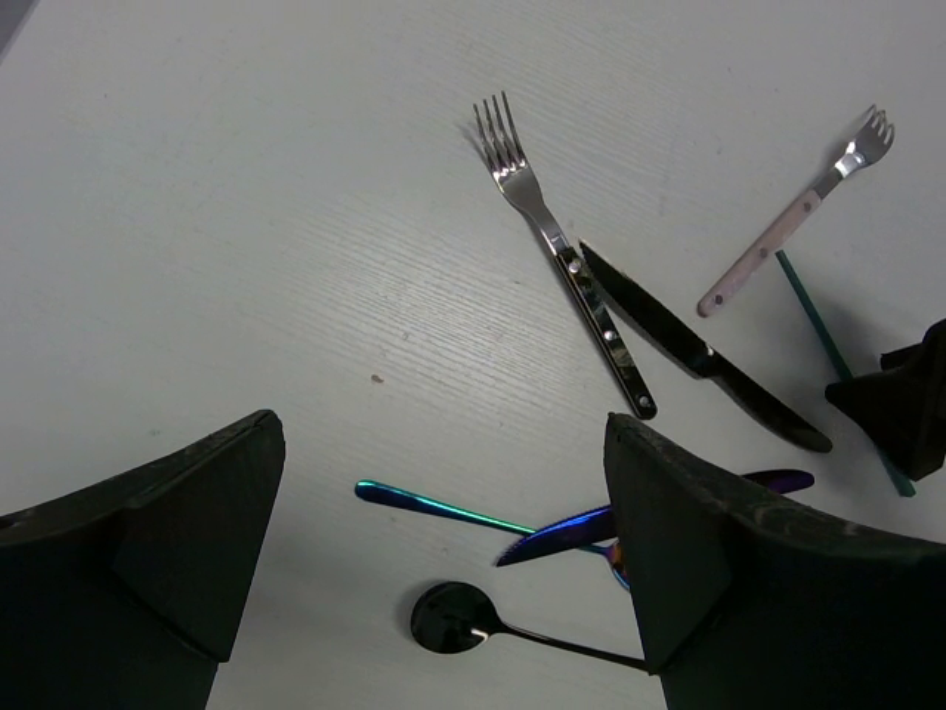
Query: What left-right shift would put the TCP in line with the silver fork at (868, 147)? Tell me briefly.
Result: Roughly 0.285 metres right for the silver fork at (868, 147).
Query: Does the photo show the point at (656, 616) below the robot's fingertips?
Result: Yes.
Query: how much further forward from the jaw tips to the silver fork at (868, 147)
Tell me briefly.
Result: 0.286 metres along the approach axis.
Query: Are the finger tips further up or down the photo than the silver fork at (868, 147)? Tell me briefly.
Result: The finger tips are further down in the photo.
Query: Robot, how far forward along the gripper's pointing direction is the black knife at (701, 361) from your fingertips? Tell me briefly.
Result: Close to 0.150 metres.
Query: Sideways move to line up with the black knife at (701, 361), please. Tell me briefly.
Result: Probably 0.155 metres right.
